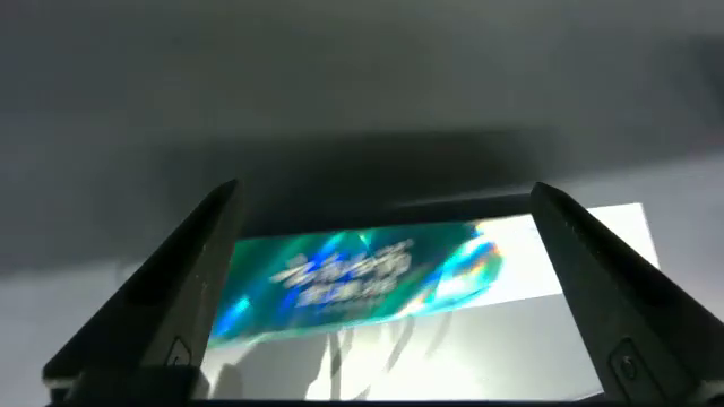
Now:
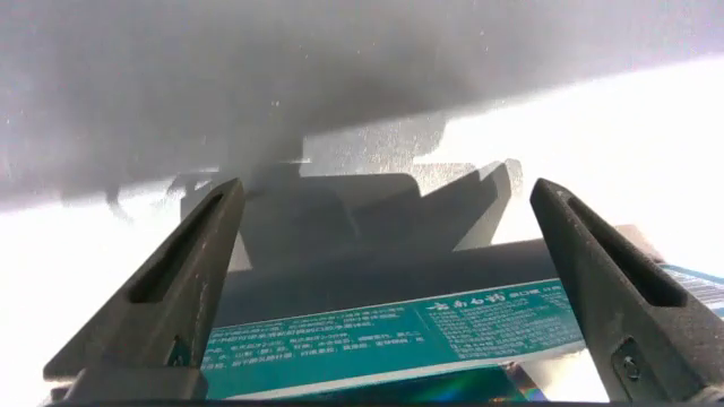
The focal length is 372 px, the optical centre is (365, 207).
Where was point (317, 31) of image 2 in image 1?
[349, 152]
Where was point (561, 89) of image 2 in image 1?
[494, 191]
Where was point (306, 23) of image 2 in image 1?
[343, 147]
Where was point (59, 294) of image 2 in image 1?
hidden
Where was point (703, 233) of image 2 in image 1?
hidden
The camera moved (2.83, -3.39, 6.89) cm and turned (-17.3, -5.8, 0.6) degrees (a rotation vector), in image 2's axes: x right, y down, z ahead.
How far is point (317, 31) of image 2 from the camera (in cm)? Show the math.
Same point in image 1: (349, 152)
Lens distortion: small
With the camera's turn undone = (349, 152) rotated by (17.3, 5.8, -0.6) degrees = (386, 28)
Disparity in x = 386 - 317 = 69 px
Pixels from centre = 386 - 365 = 21 px
Depth = (focal length * move right - pixels from centre * move ahead) / disparity = (372 * 2.83 - 21 * 6.89) / 69 = (1052.76 - 144.69) / 69 = 908.07 / 69 = 13.2 cm
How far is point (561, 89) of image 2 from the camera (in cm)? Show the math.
Same point in image 1: (494, 191)
Lens distortion: small
With the camera's turn undone = (494, 191) rotated by (17.3, 5.8, -0.6) degrees = (547, 68)
Disparity in y = 68 - 89 = -21 px
Pixels from centre = 68 - 207 = -139 px
Depth = (focal length * move down - pixels from centre * move ahead) / disparity = (372 * (-3.39) - (-139) * 6.89) / (-21) = (-1261.08 - (-957.71)) / (-21) = -303.37 / (-21) = 14.4 cm
